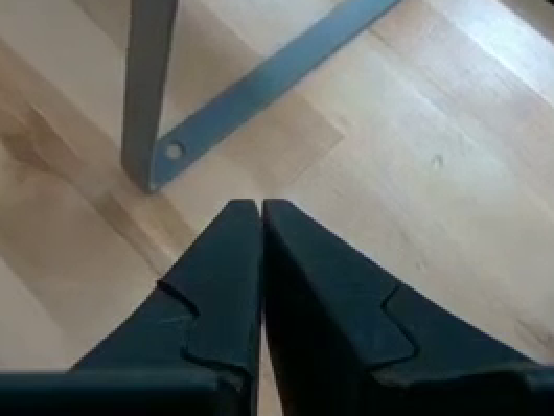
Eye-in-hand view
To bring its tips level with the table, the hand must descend 13 cm.
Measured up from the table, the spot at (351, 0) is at 0 cm.
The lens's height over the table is 23 cm.
